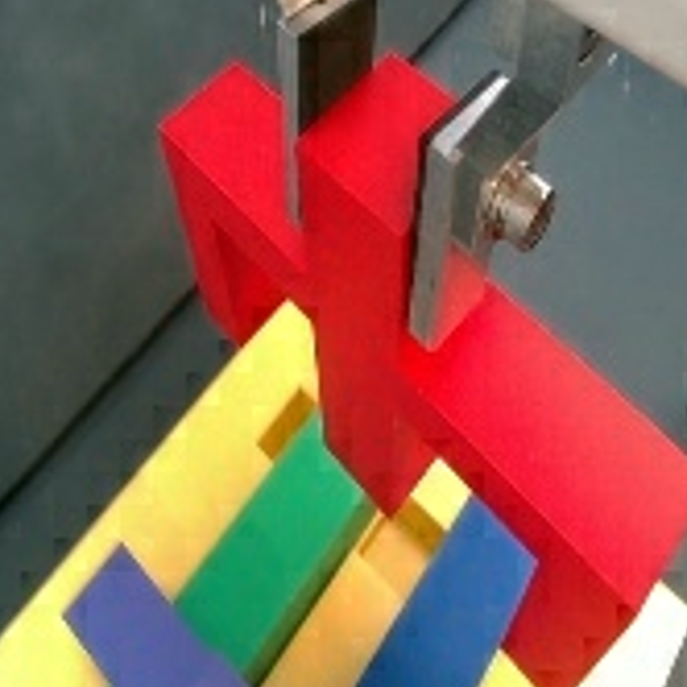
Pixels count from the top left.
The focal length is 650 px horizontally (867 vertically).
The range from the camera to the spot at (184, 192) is 21 cm.
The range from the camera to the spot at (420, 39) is 53 cm.
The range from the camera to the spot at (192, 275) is 42 cm.
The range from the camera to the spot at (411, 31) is 52 cm.
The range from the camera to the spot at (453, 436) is 15 cm.
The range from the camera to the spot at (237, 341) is 25 cm.
